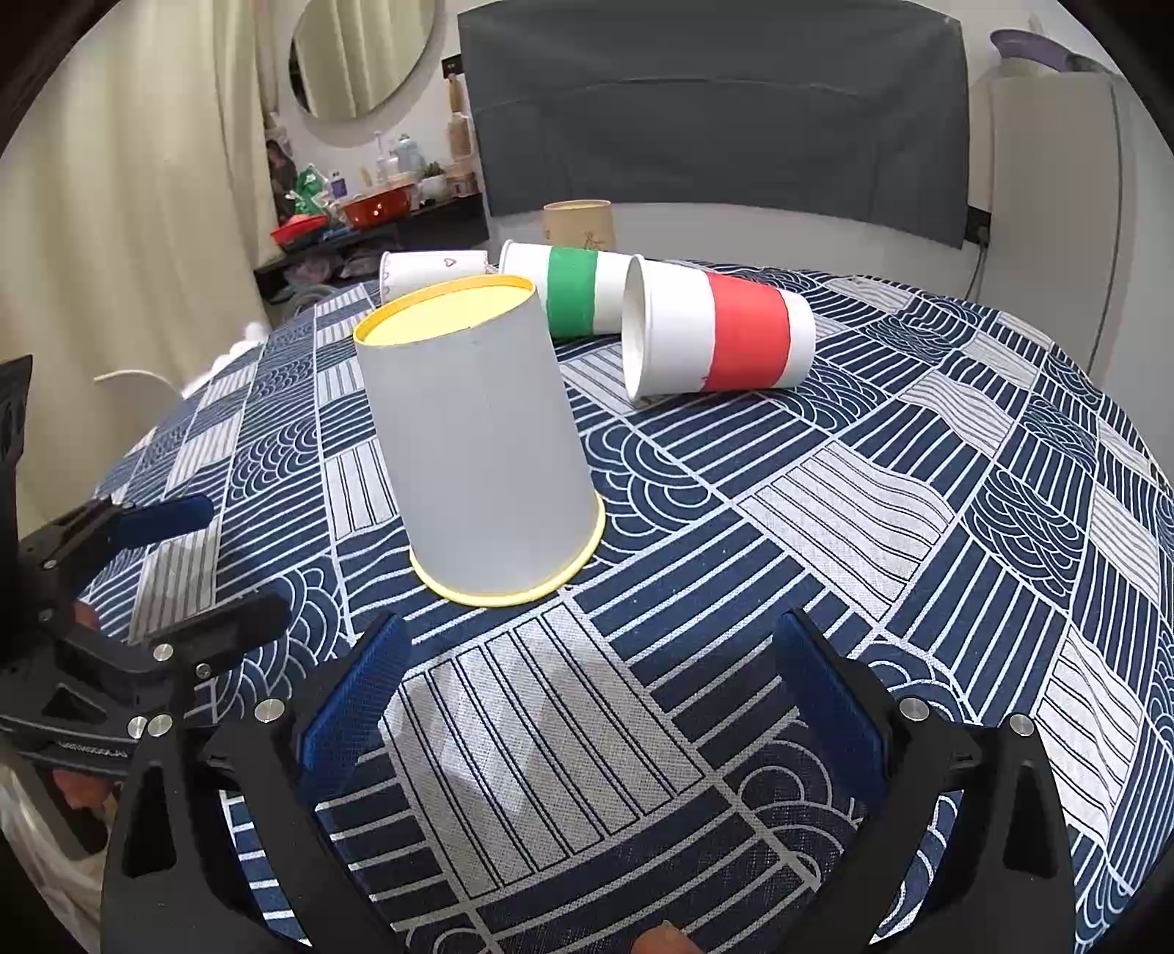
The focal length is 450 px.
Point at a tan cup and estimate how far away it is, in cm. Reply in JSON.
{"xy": [580, 223], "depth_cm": 28.1}
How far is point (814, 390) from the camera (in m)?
0.23
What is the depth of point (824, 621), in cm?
12.6
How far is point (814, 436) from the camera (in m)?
0.20
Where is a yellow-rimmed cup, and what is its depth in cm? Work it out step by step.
Position in the image: (499, 505)
Edge pixels: (387, 469), (572, 418)
Apparent size = sqrt((572 - 387)**2 + (469 - 418)**2) = 192 px
Real size ~ 5.7 cm
Distance from the camera = focal length * real size / apparent size = 450 * 5.7 / 192 = 13.4 cm
